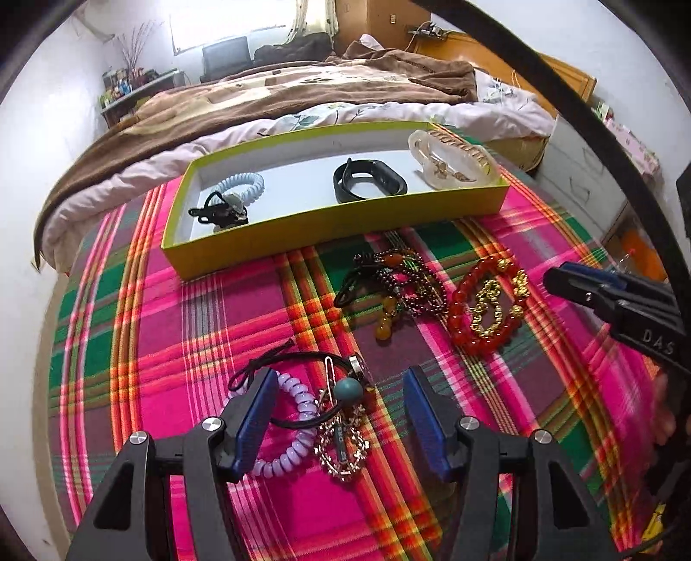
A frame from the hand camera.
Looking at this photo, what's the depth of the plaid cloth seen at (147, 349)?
Close to 14.0 centimeters.
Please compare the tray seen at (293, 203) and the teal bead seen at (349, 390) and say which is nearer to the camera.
Should be the teal bead.
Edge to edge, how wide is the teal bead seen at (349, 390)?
Around 1.3 centimeters across.
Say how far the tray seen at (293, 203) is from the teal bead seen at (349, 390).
Around 16.2 centimeters.
